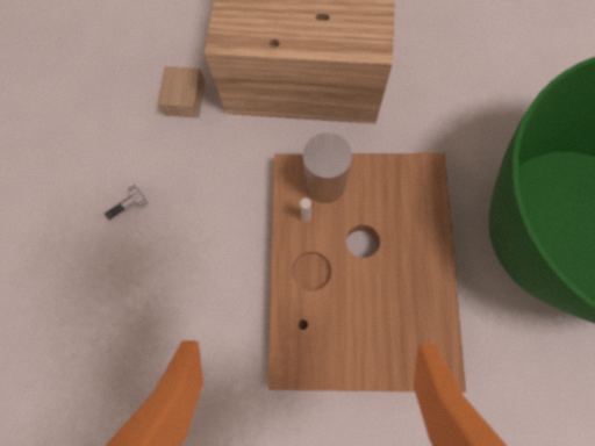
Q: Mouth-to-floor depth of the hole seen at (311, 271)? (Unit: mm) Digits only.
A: 5
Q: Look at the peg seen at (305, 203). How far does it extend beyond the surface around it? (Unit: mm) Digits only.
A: 26
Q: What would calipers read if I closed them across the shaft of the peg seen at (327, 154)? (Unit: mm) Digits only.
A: 24
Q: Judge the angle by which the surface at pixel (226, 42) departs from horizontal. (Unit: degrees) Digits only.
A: 0
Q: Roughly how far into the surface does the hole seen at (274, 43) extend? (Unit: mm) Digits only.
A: 5
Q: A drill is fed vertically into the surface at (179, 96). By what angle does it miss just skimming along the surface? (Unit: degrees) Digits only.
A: 90
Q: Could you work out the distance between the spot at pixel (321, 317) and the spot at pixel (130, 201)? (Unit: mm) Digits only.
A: 134
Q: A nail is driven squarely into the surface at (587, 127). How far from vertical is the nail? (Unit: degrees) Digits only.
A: 74
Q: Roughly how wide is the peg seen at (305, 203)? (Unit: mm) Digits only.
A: 6
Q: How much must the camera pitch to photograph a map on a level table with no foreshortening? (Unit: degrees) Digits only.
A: 16
